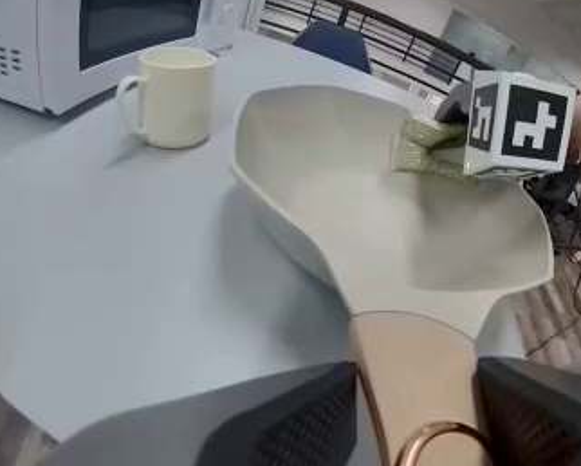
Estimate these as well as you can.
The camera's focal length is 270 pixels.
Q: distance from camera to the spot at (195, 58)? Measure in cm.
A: About 29.9 cm
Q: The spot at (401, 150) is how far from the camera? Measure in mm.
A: About 315 mm
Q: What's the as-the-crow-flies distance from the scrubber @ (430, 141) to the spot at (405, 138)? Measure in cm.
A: About 3.2 cm
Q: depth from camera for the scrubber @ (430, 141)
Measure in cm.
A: About 29.2 cm
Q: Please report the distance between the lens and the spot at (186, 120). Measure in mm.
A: About 303 mm
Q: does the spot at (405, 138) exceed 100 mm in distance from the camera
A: Yes
